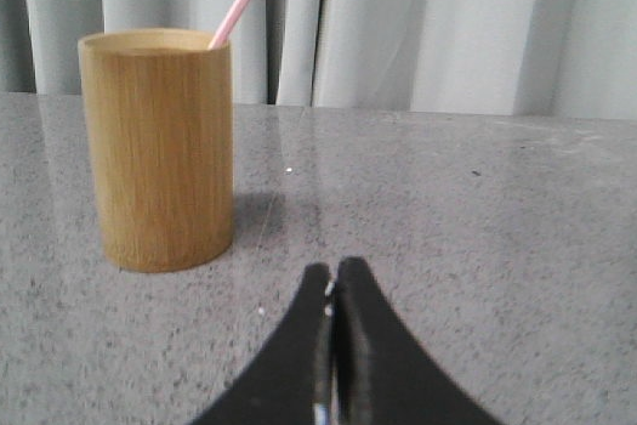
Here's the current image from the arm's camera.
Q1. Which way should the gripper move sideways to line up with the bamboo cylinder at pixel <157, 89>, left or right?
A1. Left.

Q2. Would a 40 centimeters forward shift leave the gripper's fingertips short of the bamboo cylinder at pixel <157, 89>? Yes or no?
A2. No.

